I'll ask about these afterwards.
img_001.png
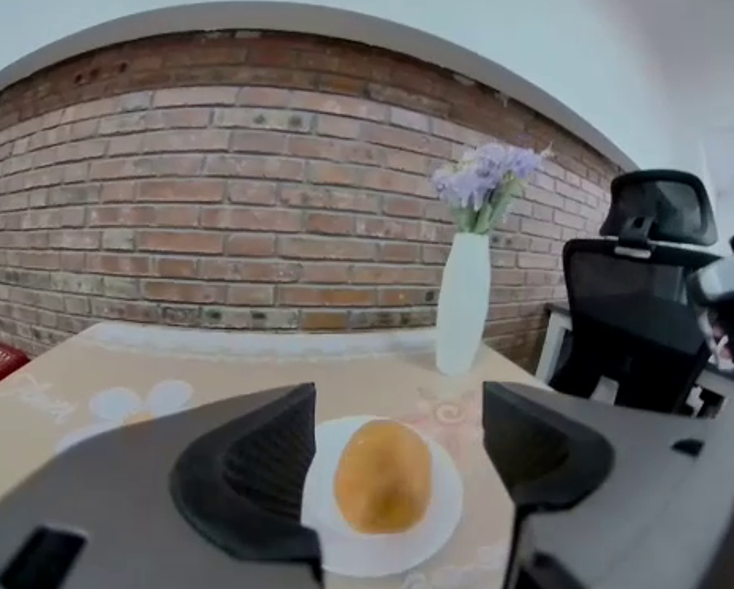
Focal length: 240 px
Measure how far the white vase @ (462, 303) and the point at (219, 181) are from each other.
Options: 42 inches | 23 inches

23 inches

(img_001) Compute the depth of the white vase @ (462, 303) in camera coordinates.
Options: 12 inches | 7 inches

12 inches

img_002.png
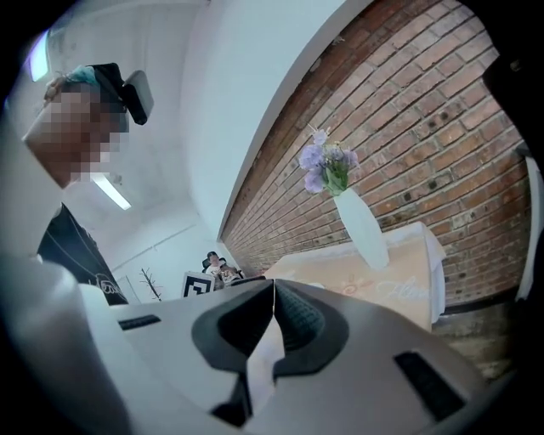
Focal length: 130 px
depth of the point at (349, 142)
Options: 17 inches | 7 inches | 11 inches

17 inches

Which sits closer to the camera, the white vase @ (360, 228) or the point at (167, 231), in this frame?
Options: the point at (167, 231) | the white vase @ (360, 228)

the white vase @ (360, 228)

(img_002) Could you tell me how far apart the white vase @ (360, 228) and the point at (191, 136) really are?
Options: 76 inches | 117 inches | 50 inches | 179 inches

76 inches

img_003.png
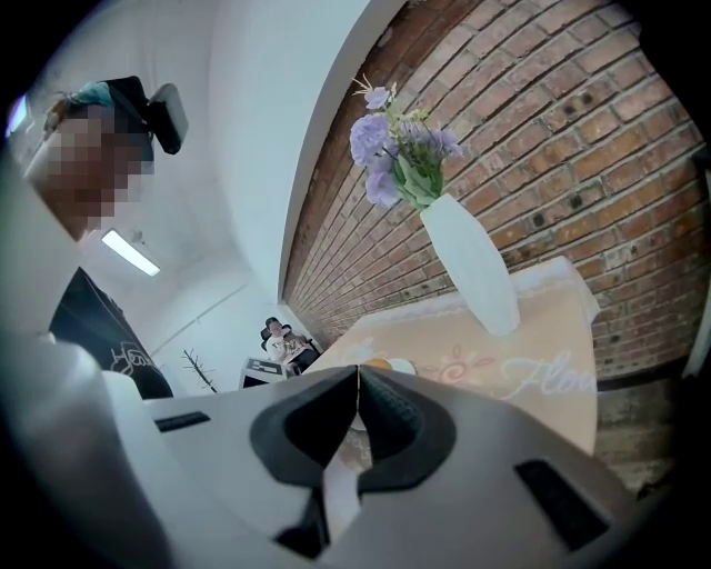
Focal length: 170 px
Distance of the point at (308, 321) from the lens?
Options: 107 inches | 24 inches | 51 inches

107 inches

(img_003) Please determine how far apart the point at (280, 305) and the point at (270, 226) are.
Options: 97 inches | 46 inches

97 inches

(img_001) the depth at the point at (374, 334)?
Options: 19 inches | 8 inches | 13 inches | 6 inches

19 inches

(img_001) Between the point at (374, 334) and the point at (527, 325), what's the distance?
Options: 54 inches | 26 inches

26 inches

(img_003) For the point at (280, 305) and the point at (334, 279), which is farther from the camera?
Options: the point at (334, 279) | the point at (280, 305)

the point at (280, 305)

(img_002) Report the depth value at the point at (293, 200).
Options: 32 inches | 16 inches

32 inches

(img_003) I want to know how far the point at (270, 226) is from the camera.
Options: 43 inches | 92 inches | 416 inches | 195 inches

43 inches

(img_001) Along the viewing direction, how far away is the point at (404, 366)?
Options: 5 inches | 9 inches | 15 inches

15 inches

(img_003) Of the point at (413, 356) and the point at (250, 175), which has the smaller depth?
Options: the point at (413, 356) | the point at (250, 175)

the point at (413, 356)

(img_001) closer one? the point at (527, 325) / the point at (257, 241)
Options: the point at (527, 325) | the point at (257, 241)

the point at (257, 241)

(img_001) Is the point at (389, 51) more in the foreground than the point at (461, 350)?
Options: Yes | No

No

